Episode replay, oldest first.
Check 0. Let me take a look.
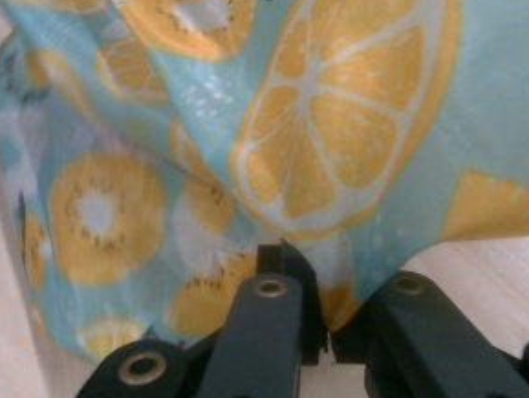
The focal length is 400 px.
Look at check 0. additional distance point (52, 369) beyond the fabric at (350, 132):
92 mm
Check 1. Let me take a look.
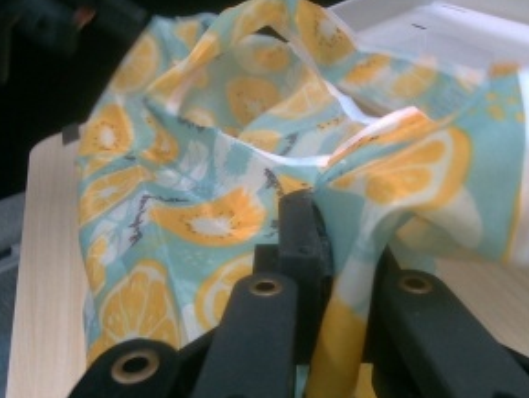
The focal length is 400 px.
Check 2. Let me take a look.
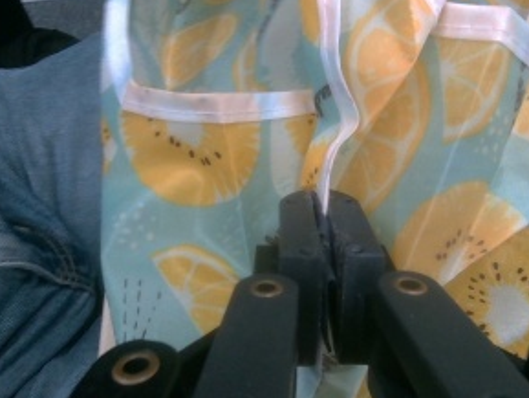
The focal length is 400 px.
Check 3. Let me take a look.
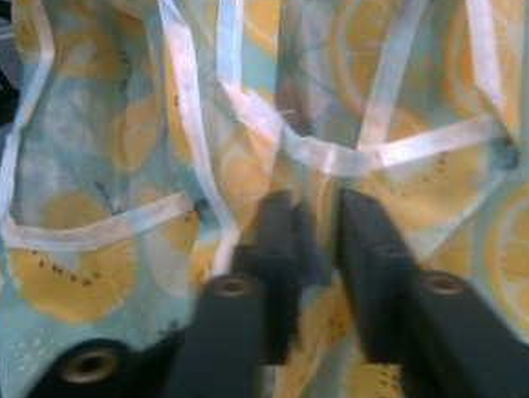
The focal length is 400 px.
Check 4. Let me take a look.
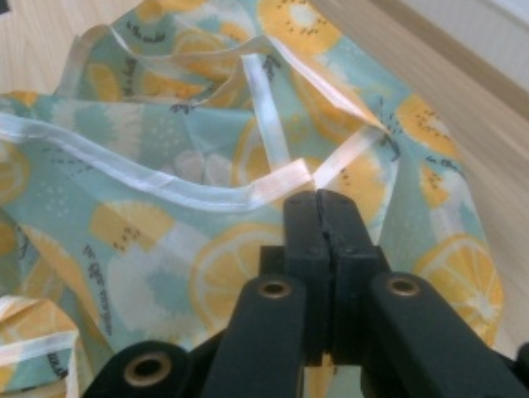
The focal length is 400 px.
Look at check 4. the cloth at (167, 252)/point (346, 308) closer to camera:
Point (346, 308)
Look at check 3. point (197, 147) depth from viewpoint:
106 mm
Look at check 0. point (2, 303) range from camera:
183 mm
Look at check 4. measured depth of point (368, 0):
326 mm
